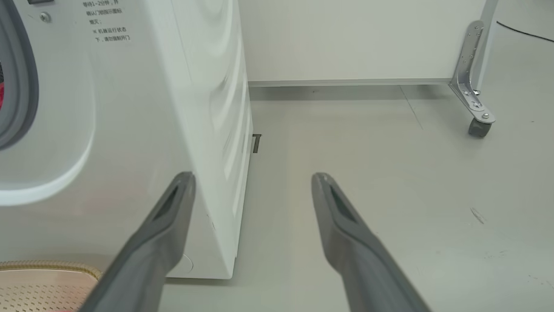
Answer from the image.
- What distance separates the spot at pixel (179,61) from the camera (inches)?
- 10.2 in
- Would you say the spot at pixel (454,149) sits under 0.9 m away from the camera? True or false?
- true
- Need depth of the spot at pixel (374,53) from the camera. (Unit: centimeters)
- 80.1 cm
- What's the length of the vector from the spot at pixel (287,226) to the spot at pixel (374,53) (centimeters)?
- 51.6 cm
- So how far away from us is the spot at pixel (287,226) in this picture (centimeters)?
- 57.1 cm
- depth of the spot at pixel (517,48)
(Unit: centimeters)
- 113.2 cm
